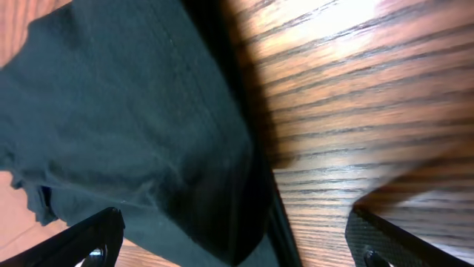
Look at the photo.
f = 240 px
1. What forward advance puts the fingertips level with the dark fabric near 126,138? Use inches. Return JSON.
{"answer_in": 2.7}
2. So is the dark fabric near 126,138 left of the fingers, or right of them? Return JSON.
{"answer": "left"}
